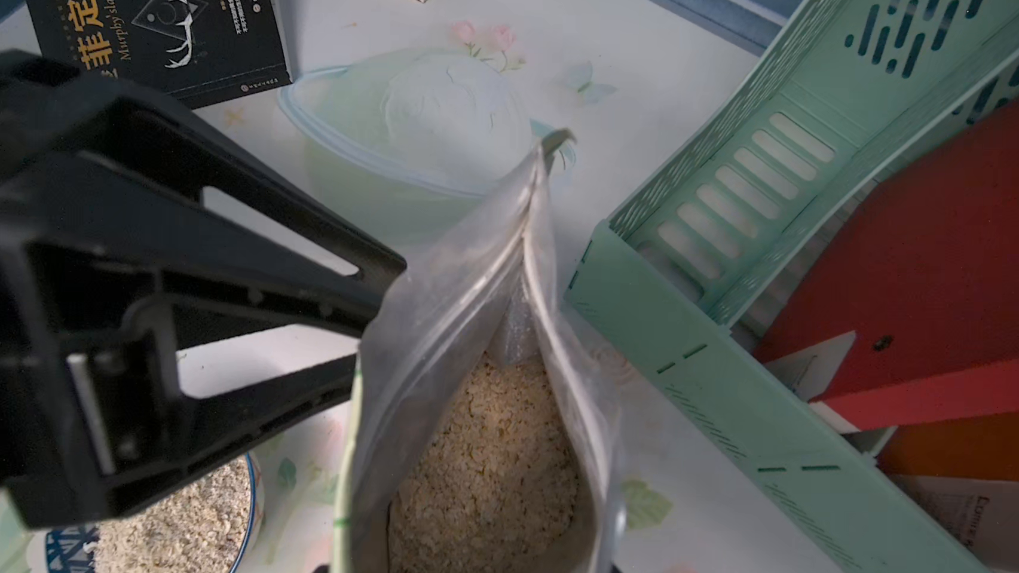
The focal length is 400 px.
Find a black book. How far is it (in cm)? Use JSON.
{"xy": [186, 34], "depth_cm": 37.0}
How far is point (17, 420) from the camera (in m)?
0.069
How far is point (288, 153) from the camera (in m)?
0.365
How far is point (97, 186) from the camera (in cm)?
6.7
